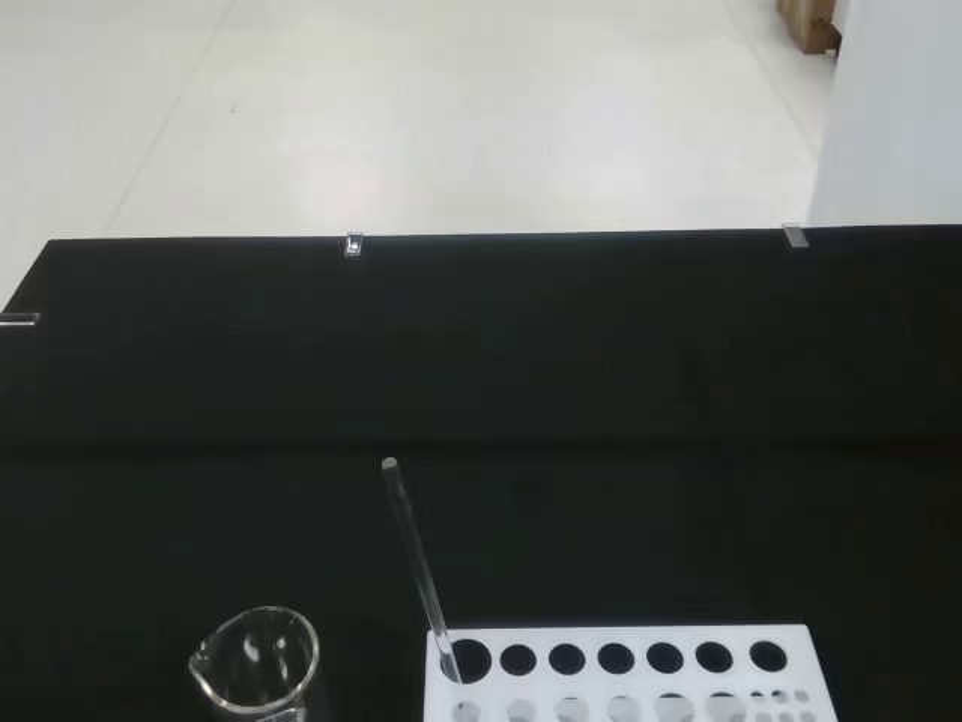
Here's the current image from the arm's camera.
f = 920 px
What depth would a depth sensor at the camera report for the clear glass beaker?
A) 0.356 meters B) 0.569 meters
B) 0.569 meters
